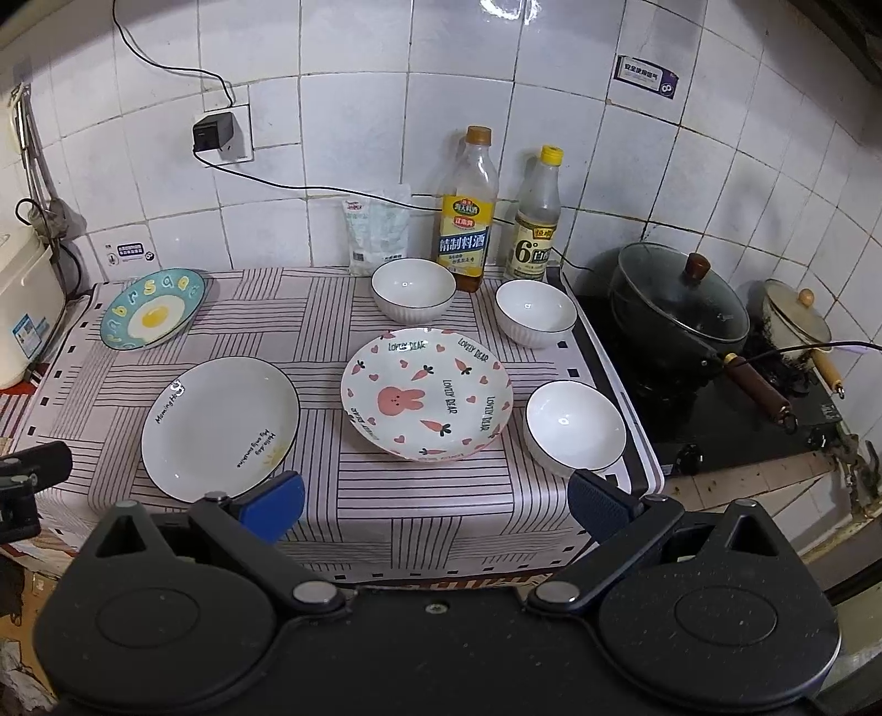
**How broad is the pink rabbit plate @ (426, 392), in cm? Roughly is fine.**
Maybe 20cm.

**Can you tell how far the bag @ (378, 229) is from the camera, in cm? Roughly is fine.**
57cm from the camera.

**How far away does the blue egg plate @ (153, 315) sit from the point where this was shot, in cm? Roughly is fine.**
About 57cm from the camera.

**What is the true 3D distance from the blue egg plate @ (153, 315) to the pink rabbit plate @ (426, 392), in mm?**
I get 478mm.

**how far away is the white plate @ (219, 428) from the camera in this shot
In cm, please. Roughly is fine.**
It's about 43cm away.

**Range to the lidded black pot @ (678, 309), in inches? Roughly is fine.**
The depth is 19in.

